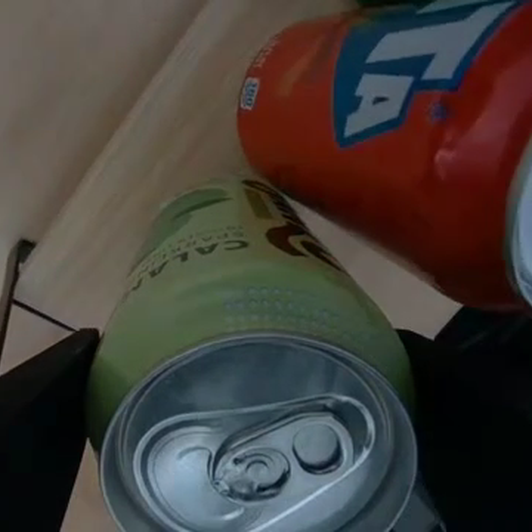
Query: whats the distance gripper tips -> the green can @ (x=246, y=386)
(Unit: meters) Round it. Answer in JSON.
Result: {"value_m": 0.03}
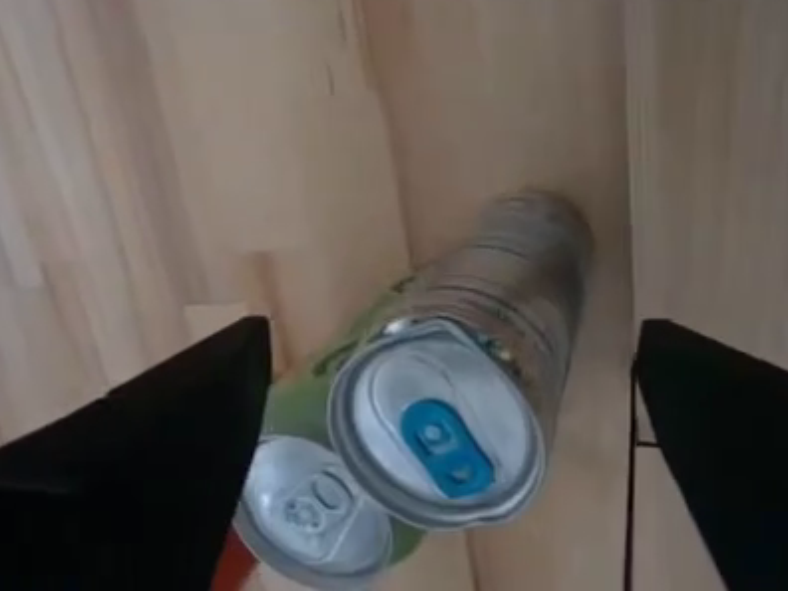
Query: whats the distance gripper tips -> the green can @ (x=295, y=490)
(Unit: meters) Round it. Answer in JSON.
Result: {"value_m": 0.10}
